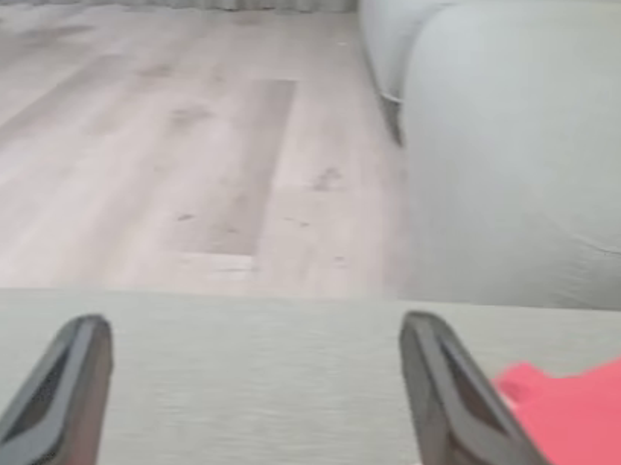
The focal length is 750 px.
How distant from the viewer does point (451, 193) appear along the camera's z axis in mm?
856

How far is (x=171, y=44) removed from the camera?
2772 mm

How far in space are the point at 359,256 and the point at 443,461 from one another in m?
1.18

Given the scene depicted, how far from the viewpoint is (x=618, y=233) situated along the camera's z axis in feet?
1.87

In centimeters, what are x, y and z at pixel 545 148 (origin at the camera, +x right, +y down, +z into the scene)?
(21.7, -7.7, 71.4)

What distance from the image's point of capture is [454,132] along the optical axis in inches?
36.56

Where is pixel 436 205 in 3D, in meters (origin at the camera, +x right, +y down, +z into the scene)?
(0.155, -0.031, 0.945)

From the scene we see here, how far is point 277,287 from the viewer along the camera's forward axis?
1.15 m

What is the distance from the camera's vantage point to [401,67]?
1710 mm

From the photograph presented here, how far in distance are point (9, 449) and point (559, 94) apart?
0.83m

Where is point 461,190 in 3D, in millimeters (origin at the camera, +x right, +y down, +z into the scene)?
(161, -43, 814)

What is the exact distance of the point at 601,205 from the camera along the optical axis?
60.0cm

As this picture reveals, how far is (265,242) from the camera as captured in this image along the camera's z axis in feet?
4.23

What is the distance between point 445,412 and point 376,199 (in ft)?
4.61

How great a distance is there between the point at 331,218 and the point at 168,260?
33.2 cm

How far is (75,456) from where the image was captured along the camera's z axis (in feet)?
0.27
